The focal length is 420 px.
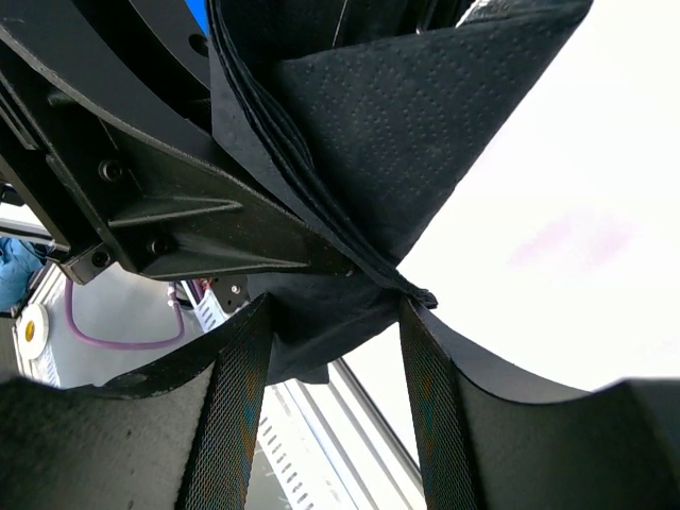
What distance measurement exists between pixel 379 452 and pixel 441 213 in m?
0.22

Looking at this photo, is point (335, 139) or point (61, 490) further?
point (335, 139)

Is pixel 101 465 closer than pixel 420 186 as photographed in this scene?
Yes

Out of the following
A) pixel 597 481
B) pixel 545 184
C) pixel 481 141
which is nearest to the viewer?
pixel 597 481

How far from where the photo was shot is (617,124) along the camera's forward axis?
12.44 inches

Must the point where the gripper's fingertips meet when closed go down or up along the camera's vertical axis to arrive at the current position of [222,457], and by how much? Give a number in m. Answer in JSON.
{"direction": "down", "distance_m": 0.025}

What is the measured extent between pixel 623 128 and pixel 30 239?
2.763 feet

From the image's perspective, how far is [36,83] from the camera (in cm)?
11.1

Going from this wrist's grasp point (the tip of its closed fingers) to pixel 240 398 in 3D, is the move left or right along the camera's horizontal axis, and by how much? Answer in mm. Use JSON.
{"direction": "left", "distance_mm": 22}

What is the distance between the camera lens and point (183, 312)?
0.56 meters

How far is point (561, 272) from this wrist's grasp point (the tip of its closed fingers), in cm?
24.2

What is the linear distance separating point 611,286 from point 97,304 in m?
0.73

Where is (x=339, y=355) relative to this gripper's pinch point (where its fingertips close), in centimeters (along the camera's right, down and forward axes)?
(0.2, 1.9, 0.2)

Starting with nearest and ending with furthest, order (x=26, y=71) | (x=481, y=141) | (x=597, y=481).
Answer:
(x=597, y=481), (x=481, y=141), (x=26, y=71)

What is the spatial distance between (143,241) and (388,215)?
90 millimetres

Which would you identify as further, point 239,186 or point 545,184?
point 545,184

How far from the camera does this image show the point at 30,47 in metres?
0.10

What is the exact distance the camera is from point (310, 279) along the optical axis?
0.14 meters

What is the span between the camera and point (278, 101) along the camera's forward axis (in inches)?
3.72

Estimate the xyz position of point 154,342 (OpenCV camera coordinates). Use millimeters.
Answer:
(-264, 124, 583)

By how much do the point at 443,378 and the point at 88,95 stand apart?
0.360 ft

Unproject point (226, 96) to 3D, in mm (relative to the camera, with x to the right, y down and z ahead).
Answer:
(-25, -35, 91)

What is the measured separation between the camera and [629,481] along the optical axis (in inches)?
1.40

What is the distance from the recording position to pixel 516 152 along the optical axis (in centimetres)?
35.5

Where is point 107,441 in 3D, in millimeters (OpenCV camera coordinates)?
(-29, 23, 51)

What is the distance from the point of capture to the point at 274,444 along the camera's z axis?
440 millimetres

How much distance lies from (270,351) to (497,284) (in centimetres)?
25.1
